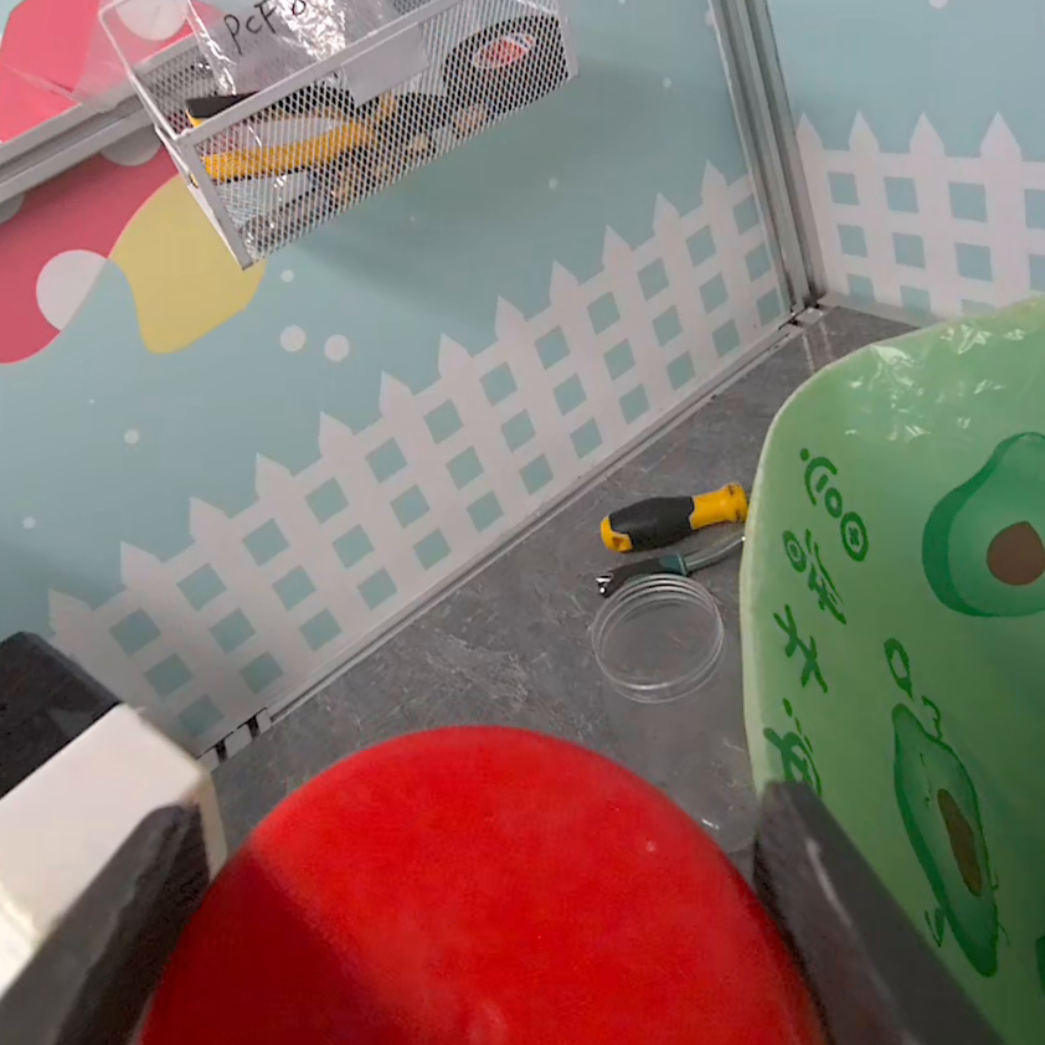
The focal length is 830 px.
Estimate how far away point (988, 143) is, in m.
0.621
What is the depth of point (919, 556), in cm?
28.8
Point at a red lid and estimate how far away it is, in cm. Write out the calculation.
Position in the image: (483, 968)
Opposite edges: (178, 948), (782, 948)
Span in pixels = 782 - 178 = 604 px
Physical span ≈ 5.9 cm
Distance = focal length · physical span / span in pixels = 830 · 5.9 / 604 = 8.1 cm
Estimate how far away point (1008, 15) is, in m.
0.563
